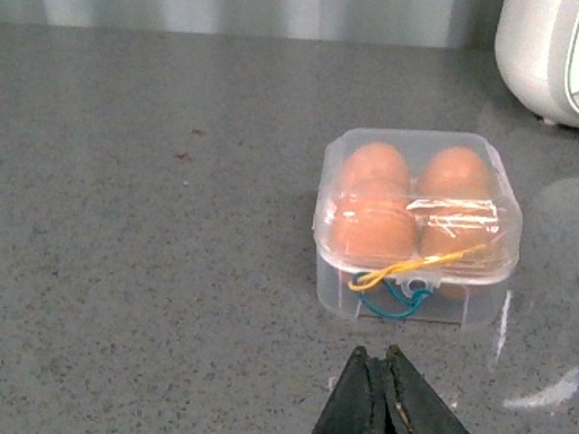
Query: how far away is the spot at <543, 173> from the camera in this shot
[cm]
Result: 46.3 cm
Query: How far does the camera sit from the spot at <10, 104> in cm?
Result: 54.2 cm
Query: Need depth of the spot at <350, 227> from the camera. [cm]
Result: 29.7 cm
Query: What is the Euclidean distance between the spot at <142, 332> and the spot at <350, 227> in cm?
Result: 11.1 cm
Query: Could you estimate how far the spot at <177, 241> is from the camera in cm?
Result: 36.7 cm
